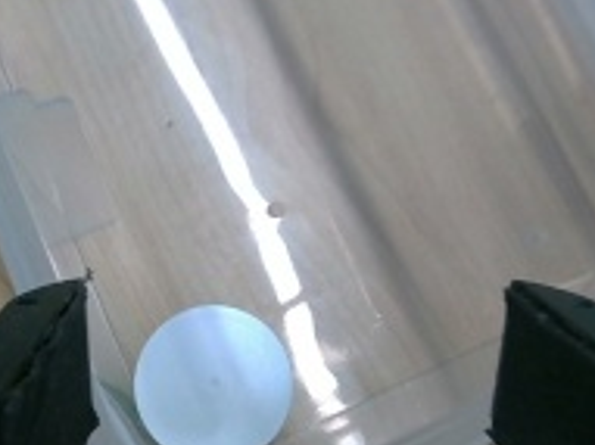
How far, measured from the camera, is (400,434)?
223 millimetres

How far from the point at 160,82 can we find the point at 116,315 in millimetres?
85

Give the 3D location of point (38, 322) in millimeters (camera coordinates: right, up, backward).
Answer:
(-33, -12, -82)

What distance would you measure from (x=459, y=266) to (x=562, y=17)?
0.107 meters

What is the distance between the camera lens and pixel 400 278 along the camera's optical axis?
237mm

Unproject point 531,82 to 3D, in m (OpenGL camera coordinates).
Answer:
(0.085, 0.051, -0.264)

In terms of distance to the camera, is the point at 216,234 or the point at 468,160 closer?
the point at 216,234

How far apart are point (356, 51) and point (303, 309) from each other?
0.098m

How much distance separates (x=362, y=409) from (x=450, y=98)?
11.7 centimetres

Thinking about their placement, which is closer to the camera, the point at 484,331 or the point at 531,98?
the point at 484,331

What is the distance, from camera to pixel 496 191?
25.1 centimetres

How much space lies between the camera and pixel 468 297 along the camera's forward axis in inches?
9.40

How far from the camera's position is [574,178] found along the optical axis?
25.6 cm

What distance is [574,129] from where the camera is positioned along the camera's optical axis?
26.1 cm

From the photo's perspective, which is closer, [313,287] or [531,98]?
[313,287]

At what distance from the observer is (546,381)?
0.089m

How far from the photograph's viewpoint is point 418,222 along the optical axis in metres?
0.243

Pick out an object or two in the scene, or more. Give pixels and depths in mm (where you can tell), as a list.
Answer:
- clear bin (447, 110)
- white cap (216, 384): 212 mm
